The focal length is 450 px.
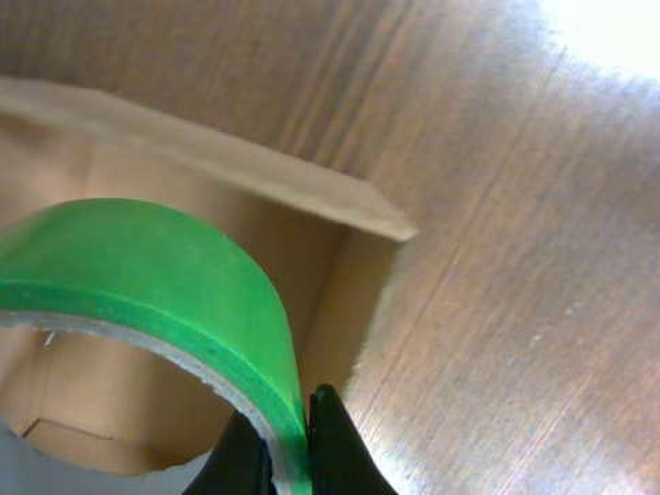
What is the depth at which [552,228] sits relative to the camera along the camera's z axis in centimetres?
22.9

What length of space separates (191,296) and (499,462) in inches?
10.16

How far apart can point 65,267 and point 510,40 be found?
20.6 cm

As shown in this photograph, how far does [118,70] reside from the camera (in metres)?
0.20

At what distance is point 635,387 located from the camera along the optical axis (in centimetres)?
25.8

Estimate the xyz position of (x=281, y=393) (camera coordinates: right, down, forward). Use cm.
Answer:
(-0.8, 2.5, 7.5)

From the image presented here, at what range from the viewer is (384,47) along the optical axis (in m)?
0.20

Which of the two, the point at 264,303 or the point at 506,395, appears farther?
the point at 506,395

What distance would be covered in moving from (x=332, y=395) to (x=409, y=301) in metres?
0.15

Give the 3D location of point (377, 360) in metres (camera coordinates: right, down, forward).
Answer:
(0.025, 0.062, 0.245)

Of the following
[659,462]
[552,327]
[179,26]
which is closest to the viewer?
[179,26]

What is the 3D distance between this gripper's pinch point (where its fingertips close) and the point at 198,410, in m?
0.18

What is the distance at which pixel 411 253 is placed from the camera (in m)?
0.23

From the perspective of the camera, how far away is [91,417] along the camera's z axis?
245mm

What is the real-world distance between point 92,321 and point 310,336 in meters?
0.17

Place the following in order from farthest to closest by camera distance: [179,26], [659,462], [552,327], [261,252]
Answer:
[659,462] → [552,327] → [261,252] → [179,26]

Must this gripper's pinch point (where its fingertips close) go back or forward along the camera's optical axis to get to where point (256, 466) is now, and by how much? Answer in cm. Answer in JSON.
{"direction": "back", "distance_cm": 3.1}

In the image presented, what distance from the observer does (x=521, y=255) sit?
23.2 cm

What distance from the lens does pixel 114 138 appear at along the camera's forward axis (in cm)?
10.9

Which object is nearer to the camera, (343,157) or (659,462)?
(343,157)

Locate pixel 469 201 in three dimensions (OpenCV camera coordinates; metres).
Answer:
(0.067, -0.022, 0.223)

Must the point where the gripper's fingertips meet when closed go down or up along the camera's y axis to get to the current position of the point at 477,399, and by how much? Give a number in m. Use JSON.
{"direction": "down", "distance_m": 0.051}

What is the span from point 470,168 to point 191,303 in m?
0.18

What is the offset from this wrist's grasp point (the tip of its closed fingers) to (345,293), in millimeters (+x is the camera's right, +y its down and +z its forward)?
(15, -14, 103)

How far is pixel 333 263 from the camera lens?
0.23 m

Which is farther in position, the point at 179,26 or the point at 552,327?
the point at 552,327

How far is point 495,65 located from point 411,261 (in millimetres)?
98
